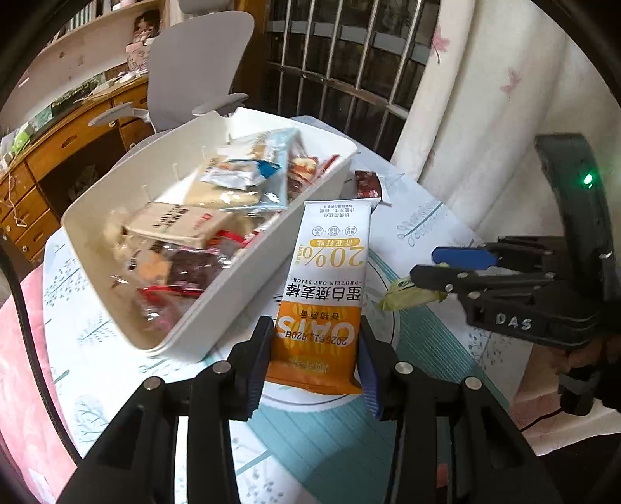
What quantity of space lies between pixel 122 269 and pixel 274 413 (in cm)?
23.0

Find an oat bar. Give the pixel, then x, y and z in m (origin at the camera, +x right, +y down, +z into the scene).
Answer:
[326, 279], at (0.009, 0.009, 0.121)

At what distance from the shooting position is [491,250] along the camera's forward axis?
0.501 ft

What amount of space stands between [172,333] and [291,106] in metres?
0.908

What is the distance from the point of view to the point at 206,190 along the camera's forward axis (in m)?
0.246

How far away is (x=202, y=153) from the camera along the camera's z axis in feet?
1.121

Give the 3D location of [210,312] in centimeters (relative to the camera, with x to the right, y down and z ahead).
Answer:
(-6.9, 3.5, 15.6)

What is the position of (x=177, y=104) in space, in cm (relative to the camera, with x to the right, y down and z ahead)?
(-50.9, -61.0, 67.1)

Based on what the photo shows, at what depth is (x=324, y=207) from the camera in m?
0.145

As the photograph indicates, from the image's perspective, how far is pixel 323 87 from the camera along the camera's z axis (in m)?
0.616

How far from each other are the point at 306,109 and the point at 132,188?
27.33 inches

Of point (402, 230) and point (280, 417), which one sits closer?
point (280, 417)

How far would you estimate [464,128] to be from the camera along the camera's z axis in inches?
11.95

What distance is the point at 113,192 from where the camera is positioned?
8.93 inches

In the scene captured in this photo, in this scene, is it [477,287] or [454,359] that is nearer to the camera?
[477,287]

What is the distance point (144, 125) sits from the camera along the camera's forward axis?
76.8cm

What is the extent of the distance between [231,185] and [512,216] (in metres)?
0.442

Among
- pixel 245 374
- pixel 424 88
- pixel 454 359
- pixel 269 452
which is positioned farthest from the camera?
pixel 424 88
